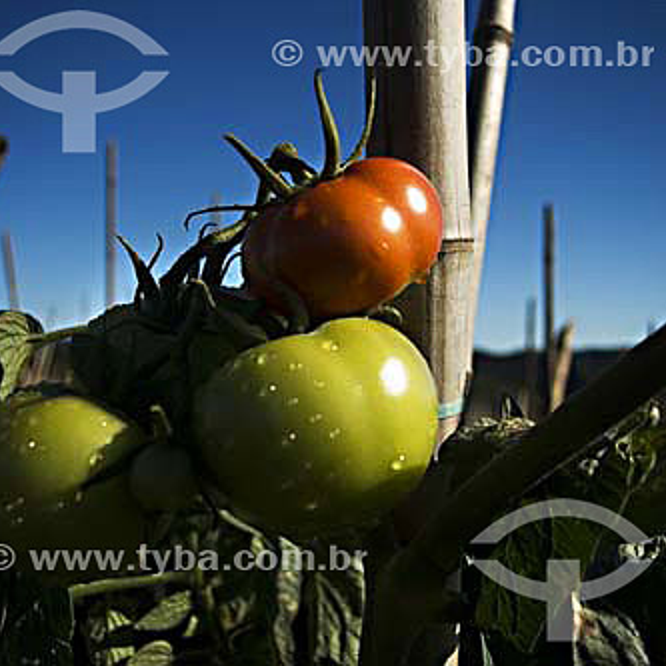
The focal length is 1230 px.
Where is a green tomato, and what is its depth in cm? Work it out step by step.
Position in the image: (319, 427)
Edge pixels: (207, 465), (435, 387)
Apparent size = √((435 − 207)² + (465 − 387)²) = 241 px
True size ≈ 7.1 cm
Depth = focal length × true size ÷ apparent size = 1230 × 7.1 ÷ 241 = 36.2 cm
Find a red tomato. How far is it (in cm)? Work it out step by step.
Position in the image: (347, 239)
Edge pixels: (247, 279), (439, 203)
Apparent size = √((439 − 247)² + (279 − 203)²) = 206 px
True size ≈ 6.8 cm
Depth = focal length × true size ÷ apparent size = 1230 × 6.8 ÷ 206 = 40.6 cm
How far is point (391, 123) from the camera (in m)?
0.451
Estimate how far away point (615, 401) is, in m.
0.330
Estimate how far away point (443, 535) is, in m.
0.366
